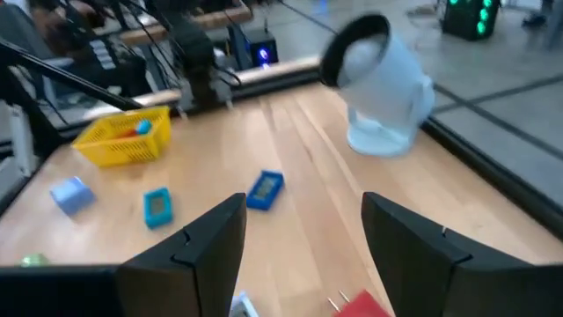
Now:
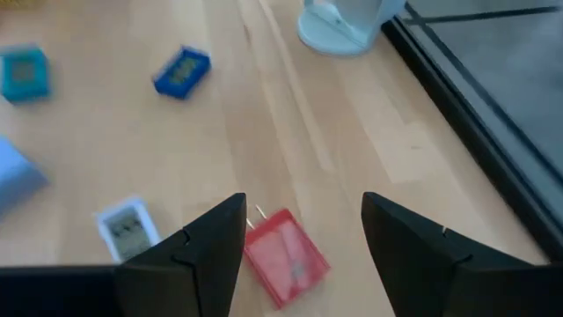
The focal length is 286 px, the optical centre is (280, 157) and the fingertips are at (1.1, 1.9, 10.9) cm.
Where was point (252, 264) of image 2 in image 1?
out of view
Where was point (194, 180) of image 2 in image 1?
[285, 274]
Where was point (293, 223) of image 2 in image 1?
[374, 303]
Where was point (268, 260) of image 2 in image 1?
out of view
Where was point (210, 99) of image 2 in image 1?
[288, 206]
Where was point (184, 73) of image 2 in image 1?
[265, 190]
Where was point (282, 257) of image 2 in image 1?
out of view
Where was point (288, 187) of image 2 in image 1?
[363, 271]
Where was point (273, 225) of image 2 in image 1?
[356, 307]
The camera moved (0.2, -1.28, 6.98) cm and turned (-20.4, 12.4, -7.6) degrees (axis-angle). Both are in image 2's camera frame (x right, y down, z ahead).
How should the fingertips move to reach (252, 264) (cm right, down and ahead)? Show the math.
Same point in image 1: out of view, so can't triangulate
Estimated depth ≈ 20.8 cm
Right of the camera = (x − centre x) × depth ÷ focal length = (252 − 280) × 20.8 ÷ 286 = -2.0 cm
Down from the camera = (y − centre y) × depth ÷ focal length = (264 − 157) × 20.8 ÷ 286 = 7.8 cm
From the fingertips = (right, down, depth) − fingertips = (-2.0, 7.8, 20.8) − (1.1, 1.9, 10.9) = (-3.1, 5.9, 9.9) cm
Between the fingers? no
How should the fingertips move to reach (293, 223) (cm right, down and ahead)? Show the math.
Same point in image 1: (374, 303)
Lens distortion: small
Without the rotation = (374, 303) rotated by (20.4, -12.4, 7.6) degrees = (292, 193)
Parallax in y = 193 − 223 = -30 px
Pixels from centre = 193 − 157 = 36 px
Depth = (focal length × move down − pixels from centre × move ahead) ÷ parallax = (286 × (-1.28) − 36 × 6.98) ÷ (-30) = (-366.08 − 251.28) ÷ (-30) = -617.36 ÷ (-30) = 20.6 cm
Right of the camera = (x − centre x) × depth ÷ focal length = (293 − 280) × 20.6 ÷ 286 = 0.9 cm
Down from the camera = (y − centre y) × depth ÷ focal length = (223 − 157) × 20.6 ÷ 286 = 4.8 cm
From the fingertips = (right, down, depth) − fingertips = (0.9, 4.8, 20.6) − (1.1, 1.9, 10.9) = (-0.2, 2.9, 9.7) cm
Between the fingers? no
